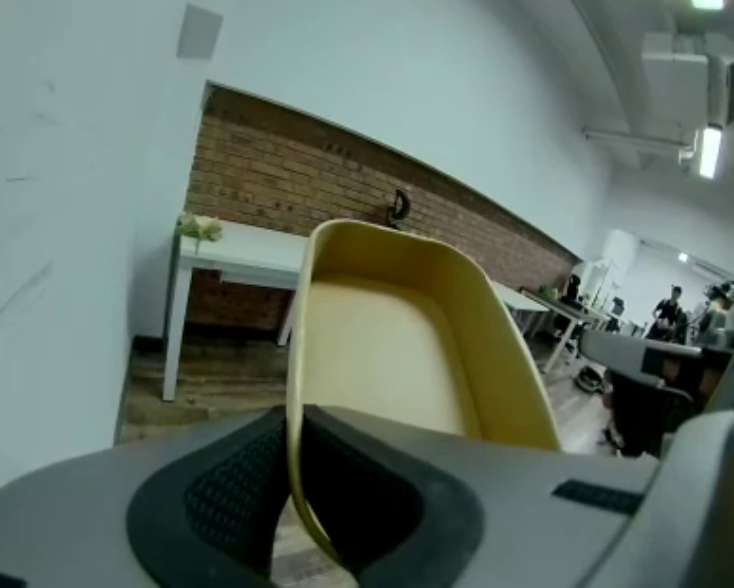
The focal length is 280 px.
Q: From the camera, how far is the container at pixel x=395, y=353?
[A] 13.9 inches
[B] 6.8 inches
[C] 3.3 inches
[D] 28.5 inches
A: B
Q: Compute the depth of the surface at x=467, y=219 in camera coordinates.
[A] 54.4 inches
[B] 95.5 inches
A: B
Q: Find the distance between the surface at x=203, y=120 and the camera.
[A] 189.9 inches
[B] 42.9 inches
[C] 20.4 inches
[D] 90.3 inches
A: B
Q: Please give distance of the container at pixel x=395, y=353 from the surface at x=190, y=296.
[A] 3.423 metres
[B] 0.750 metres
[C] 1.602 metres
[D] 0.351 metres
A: C
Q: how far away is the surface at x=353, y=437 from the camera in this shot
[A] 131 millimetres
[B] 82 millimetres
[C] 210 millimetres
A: B
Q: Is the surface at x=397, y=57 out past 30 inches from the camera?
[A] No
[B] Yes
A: B
